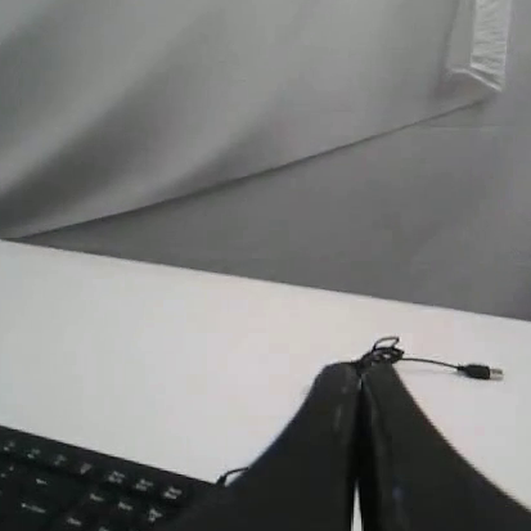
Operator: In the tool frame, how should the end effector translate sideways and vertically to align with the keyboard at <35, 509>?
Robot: Left 176mm, then down 179mm.
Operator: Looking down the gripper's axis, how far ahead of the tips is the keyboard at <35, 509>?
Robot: Approximately 190mm.
